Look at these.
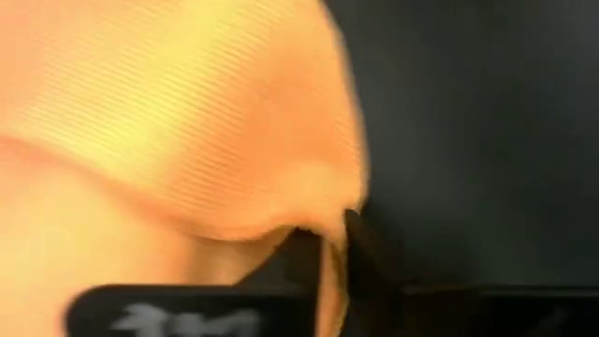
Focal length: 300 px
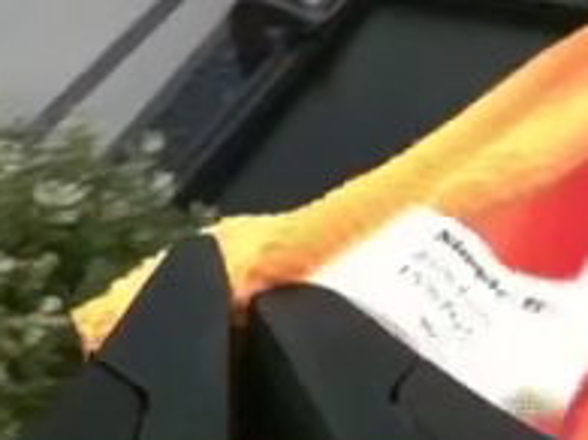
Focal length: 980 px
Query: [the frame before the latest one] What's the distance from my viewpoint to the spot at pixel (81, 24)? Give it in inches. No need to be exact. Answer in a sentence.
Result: The spot at pixel (81, 24) appears at a camera distance of 4 inches.
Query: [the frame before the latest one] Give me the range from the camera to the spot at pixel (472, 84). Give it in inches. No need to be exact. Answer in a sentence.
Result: The spot at pixel (472, 84) has a depth from the camera of 5 inches.
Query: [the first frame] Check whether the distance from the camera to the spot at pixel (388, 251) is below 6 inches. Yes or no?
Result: yes
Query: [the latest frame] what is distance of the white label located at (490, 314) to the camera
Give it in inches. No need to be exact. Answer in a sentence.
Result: The camera sees the white label located at (490, 314) at a depth of 5 inches.
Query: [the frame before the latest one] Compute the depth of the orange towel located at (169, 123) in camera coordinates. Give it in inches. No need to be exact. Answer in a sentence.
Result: The orange towel located at (169, 123) lies at roughly 4 inches from the camera.
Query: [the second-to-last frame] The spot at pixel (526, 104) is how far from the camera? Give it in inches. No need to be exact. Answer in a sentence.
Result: Relative to the camera, the spot at pixel (526, 104) sits at a depth of 5 inches.
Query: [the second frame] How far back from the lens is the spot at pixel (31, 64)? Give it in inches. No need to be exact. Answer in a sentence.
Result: The estimated depth of the spot at pixel (31, 64) from the camera is 91 inches.
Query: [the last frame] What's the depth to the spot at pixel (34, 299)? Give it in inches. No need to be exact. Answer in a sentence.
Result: The depth of the spot at pixel (34, 299) is 14 inches.
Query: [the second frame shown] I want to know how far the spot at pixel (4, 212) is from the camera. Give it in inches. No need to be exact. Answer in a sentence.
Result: Relative to the camera, the spot at pixel (4, 212) sits at a depth of 15 inches.
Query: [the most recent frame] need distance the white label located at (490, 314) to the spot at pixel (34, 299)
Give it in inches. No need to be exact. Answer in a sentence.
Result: The actual distance between the white label located at (490, 314) and the spot at pixel (34, 299) is close to 11 inches.
